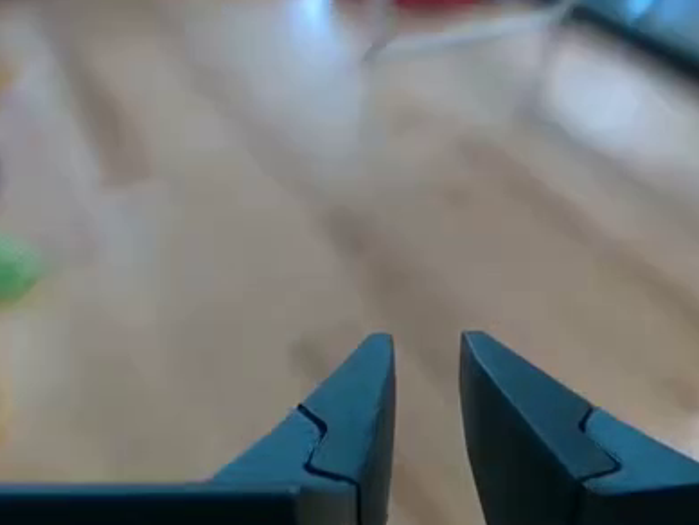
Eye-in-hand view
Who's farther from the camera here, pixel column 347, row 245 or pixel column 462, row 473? pixel column 347, row 245
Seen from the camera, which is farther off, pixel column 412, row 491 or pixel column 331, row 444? pixel column 412, row 491
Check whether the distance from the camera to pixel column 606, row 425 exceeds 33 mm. yes
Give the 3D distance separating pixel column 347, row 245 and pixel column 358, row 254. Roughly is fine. approx. 8 mm
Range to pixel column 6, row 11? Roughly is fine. approx. 441 mm
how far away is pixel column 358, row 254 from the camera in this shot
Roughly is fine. approx. 279 mm
